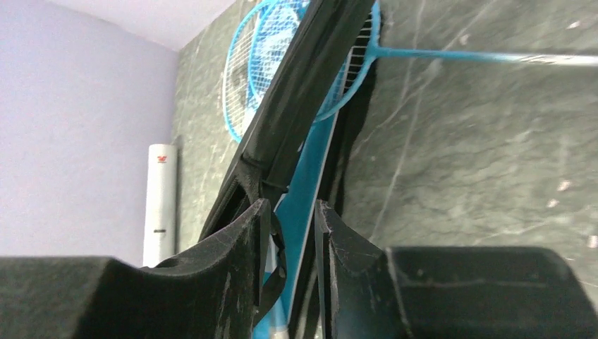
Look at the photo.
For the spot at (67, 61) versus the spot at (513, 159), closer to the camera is the spot at (513, 159).
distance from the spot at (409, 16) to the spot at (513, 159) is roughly 183 millimeters
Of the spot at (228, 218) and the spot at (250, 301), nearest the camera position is the spot at (250, 301).
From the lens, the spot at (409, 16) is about 321 millimeters away.
